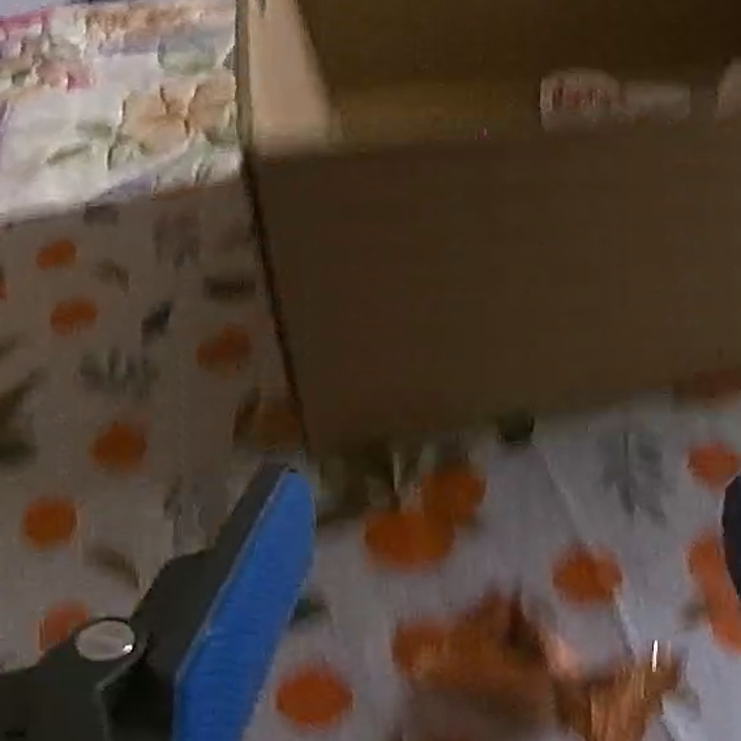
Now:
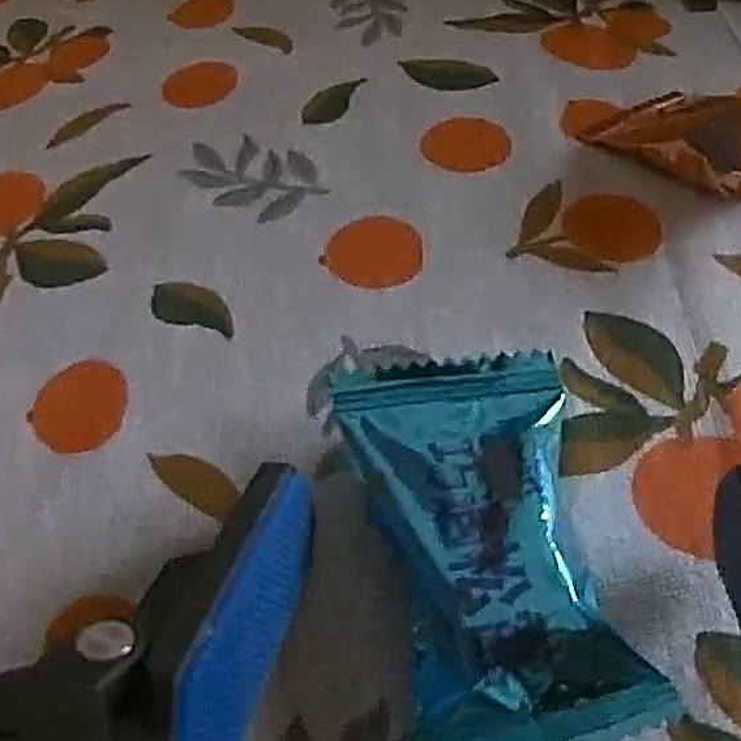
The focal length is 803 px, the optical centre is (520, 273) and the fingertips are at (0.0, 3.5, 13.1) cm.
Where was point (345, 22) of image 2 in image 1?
[179, 535]
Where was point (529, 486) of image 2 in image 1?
out of view
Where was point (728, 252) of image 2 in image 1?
out of view
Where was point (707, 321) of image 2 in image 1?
out of view
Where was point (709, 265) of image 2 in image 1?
out of view
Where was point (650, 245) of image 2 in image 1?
out of view
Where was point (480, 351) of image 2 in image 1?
out of view
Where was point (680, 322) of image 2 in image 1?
out of view
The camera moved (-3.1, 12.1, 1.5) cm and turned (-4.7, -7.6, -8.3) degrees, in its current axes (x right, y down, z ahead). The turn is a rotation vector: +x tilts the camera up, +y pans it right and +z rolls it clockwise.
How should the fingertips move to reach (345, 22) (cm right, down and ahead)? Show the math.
Same point in image 1: (179, 535)
Lens distortion: too large to triangulate
Estimated depth ≈ 22.3 cm
Right of the camera ≈ -5.1 cm
Down from the camera ≈ -7.3 cm
From the fingertips = (right, down, depth) − fingertips = (-5.1, -7.3, 22.3) − (0.0, 3.5, 13.1) = (-5.1, -10.8, 9.2) cm
Between the fingers? no
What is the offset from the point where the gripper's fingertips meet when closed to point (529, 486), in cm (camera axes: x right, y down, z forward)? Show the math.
Same point in image 1: out of view, so can't triangulate
Estimated depth ≈ 11.3 cm
Right of the camera = (x − centre x) × depth / focal length = (529 − 520) × 11.3 / 803 = 0.1 cm
Down from the camera = (y − centre y) × depth / focal length = (486 − 273) × 11.3 / 803 = 3.0 cm
From the fingertips = (right, down, depth) − fingertips = (0.1, 3.0, 11.3) − (0.0, 3.5, 13.1) = (0.1, -0.5, -1.8) cm
Between the fingers? yes
